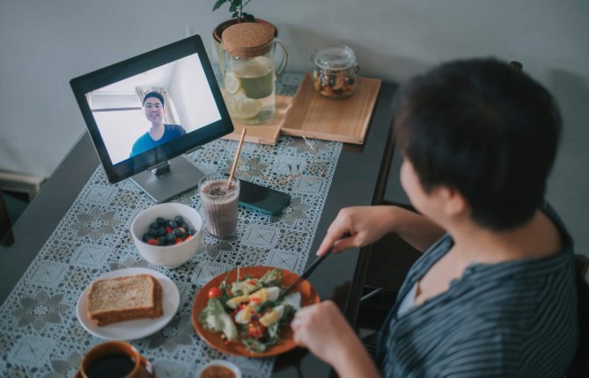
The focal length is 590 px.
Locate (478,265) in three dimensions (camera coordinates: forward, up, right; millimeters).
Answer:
(953, -122, 295)

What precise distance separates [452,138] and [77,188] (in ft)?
3.25

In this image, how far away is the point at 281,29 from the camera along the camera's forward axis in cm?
184

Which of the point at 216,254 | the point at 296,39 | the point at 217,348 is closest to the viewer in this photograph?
the point at 217,348

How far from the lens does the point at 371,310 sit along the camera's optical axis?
1569mm

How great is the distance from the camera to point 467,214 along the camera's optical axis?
0.90 metres

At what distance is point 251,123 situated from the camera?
5.34 ft

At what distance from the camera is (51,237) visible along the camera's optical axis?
52.2 inches

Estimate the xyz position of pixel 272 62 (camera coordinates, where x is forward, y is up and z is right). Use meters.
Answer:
(1.62, 0.34, -0.06)

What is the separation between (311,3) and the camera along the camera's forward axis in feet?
5.79

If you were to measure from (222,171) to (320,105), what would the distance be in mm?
382

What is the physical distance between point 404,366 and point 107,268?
640 mm

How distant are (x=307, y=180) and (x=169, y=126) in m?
0.36

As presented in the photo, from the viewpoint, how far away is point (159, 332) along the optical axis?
112 centimetres

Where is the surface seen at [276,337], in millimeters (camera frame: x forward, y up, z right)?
(1066, -267, -33)

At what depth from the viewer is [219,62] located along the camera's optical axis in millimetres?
1736

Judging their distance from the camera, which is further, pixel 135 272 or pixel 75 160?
pixel 75 160

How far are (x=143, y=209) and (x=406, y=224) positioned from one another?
2.01ft

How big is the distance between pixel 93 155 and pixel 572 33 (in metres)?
1.35

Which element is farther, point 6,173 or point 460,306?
point 6,173

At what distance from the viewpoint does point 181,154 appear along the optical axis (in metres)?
1.44

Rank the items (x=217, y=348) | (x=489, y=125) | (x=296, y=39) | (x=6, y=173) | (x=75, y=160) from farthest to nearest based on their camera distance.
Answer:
(x=6, y=173)
(x=296, y=39)
(x=75, y=160)
(x=217, y=348)
(x=489, y=125)

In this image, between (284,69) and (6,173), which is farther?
(6,173)
